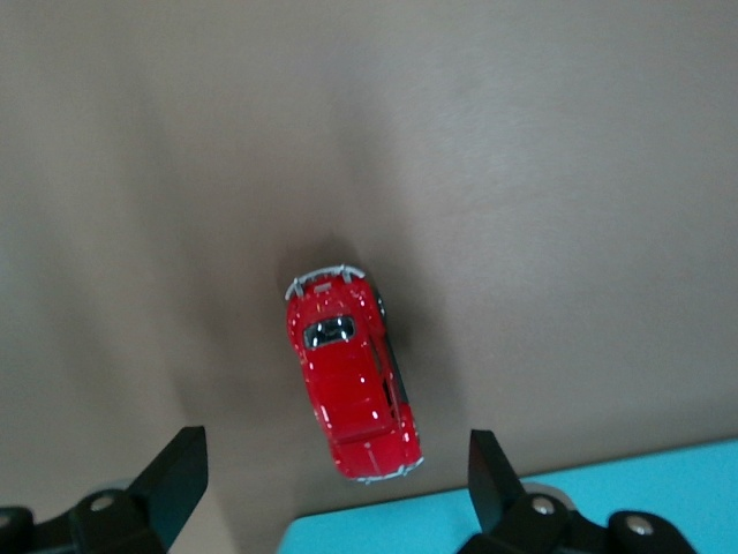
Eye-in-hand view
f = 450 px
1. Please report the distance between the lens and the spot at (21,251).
22.3 cm
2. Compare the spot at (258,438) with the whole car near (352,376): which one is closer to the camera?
the whole car near (352,376)
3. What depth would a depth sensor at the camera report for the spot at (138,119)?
20.7 cm
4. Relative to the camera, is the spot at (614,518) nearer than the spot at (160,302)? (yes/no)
yes
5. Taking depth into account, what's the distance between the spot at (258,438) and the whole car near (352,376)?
8.7 cm
